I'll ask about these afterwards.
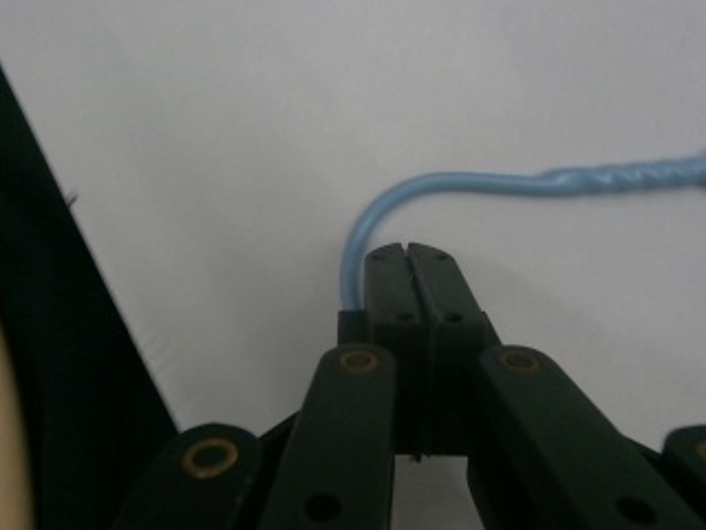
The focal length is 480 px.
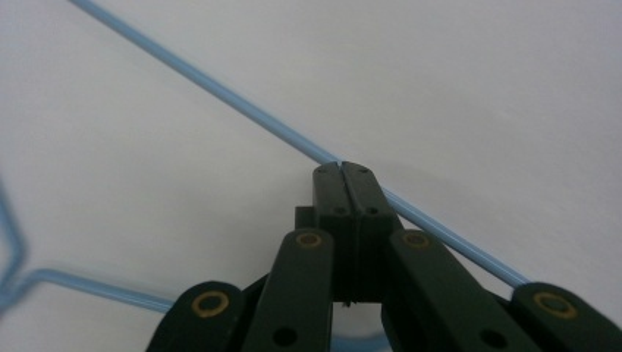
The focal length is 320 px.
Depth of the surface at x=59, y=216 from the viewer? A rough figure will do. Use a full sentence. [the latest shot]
The z-distance from the camera to the surface at x=59, y=216 is 13 centimeters.
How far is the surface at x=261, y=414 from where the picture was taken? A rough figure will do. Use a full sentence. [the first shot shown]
The range from the camera to the surface at x=261, y=414 is 12 centimeters.
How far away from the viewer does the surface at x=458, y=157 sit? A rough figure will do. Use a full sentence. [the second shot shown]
The distance between the lens and the surface at x=458, y=157 is 12 centimeters.
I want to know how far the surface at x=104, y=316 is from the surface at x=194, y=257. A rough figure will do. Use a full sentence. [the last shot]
Measured point to point, the surface at x=104, y=316 and the surface at x=194, y=257 are 4 centimeters apart.
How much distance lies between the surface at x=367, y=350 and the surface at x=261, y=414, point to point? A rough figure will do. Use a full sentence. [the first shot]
The surface at x=261, y=414 lies at a distance from the surface at x=367, y=350 of about 6 centimeters.
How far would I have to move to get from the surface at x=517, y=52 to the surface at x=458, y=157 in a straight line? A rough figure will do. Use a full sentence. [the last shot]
A string stretched from the surface at x=517, y=52 to the surface at x=458, y=157 would measure 5 centimeters.
